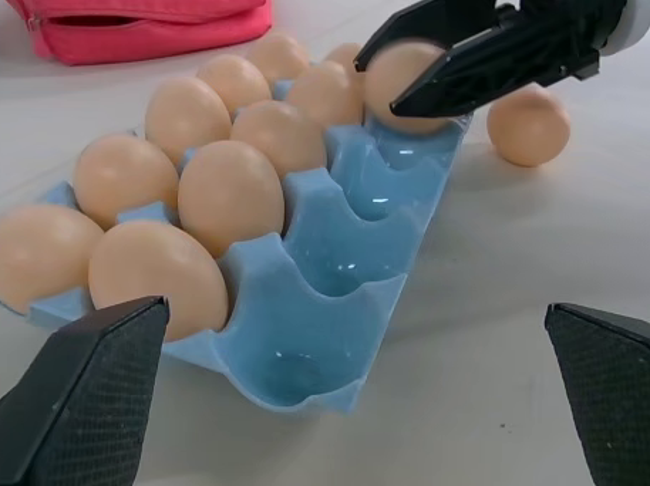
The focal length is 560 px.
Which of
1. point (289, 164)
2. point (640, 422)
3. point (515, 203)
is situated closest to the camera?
point (640, 422)

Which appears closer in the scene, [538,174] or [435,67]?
[435,67]

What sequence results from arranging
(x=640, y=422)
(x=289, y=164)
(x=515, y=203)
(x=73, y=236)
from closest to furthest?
1. (x=640, y=422)
2. (x=73, y=236)
3. (x=289, y=164)
4. (x=515, y=203)

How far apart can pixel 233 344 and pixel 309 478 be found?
0.146ft

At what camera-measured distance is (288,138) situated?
229mm

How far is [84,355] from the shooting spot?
7.0 cm

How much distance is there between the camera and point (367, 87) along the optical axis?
0.27 metres

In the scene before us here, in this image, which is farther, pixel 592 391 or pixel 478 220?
pixel 478 220

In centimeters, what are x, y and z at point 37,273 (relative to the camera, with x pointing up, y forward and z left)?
(-1.0, 17.7, 9.2)

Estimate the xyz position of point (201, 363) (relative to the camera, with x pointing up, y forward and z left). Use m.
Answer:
(-0.033, 0.150, 0.033)

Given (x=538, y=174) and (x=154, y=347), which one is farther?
(x=538, y=174)

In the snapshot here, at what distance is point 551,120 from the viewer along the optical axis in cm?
28.6

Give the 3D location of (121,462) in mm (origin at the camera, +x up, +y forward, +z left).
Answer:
(-31, 77, 29)

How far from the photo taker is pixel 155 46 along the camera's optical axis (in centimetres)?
43.6

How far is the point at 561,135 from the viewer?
29.0 cm

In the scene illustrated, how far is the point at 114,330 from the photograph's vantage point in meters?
0.08

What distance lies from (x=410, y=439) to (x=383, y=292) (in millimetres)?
46

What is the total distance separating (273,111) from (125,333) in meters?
0.17

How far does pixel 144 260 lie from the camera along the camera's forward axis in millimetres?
167

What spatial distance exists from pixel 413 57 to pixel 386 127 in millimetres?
33

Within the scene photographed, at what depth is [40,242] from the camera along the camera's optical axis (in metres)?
0.18

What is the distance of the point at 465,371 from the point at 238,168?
10.6cm

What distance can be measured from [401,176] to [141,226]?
0.12m
